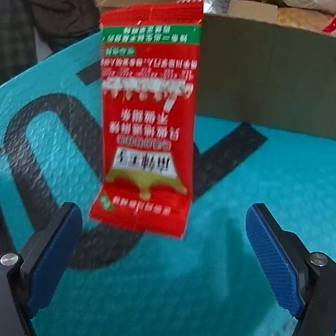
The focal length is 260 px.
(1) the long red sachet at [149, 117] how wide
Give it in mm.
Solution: ~52 millimeters
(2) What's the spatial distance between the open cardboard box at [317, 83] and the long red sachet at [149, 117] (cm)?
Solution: ~9.9 centimeters
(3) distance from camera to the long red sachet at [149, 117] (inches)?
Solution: ~5.4 inches
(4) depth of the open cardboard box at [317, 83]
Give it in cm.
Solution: ~12.9 centimeters
